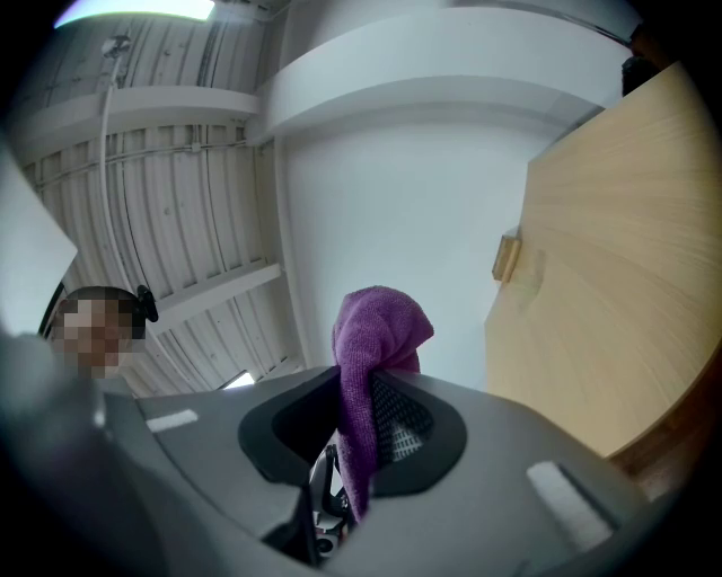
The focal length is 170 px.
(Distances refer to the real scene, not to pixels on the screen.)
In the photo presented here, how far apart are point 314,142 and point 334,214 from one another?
0.59 meters

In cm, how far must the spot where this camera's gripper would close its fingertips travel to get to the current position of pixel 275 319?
226.0

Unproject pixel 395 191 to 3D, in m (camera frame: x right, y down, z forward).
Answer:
(0.206, -0.529, 0.927)

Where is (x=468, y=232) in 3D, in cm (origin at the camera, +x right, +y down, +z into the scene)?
(58.3, -26.0, 81.2)

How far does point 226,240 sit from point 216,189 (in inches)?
18.23

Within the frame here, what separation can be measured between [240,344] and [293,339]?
662mm

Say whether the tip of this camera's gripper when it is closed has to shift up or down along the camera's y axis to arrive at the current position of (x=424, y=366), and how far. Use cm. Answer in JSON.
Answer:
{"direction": "down", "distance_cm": 68.2}

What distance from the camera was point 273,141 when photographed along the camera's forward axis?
1.09m

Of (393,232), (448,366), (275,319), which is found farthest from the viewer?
(275,319)

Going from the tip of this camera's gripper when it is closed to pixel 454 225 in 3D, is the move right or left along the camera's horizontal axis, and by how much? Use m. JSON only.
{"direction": "right", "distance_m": 0.518}

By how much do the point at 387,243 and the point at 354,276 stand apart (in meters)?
0.39

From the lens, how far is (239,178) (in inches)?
48.52

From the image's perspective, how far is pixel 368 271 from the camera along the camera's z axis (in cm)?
124.2

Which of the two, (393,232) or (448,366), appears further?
(448,366)

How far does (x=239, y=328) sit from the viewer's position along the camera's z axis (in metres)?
1.63

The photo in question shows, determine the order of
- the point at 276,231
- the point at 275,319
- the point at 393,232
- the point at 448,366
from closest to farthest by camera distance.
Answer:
the point at 393,232
the point at 448,366
the point at 276,231
the point at 275,319

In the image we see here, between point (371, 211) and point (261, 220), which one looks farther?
point (261, 220)

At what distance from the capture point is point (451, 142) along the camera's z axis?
2.190 ft

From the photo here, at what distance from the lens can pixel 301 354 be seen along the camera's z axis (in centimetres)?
216.7

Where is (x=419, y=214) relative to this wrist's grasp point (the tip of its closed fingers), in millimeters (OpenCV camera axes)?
(344, -433, 809)

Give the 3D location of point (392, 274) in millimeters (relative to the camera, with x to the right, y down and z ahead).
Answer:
(216, -45, 1153)

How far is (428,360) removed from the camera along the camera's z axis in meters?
1.27

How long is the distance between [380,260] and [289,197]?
3.298 ft

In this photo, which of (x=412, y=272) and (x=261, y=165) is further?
(x=261, y=165)

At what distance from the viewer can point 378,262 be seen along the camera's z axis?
3.841 feet

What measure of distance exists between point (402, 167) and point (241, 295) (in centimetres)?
184.4

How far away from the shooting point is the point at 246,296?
1.64m
